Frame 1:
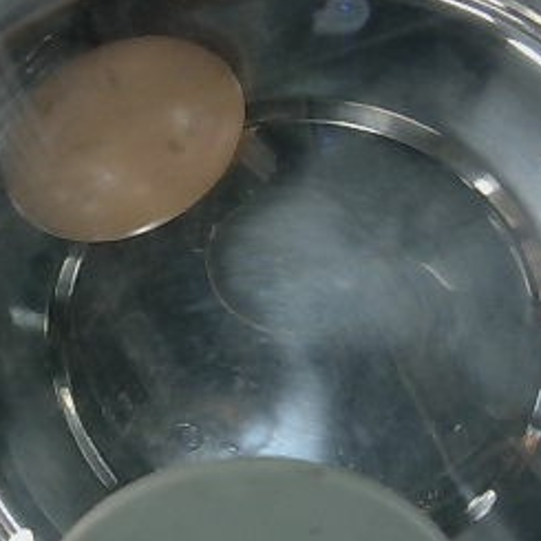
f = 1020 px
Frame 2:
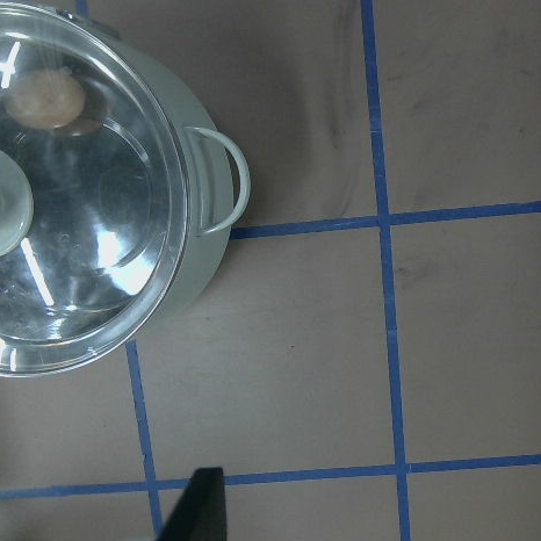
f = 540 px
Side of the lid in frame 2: left.
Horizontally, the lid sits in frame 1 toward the right.
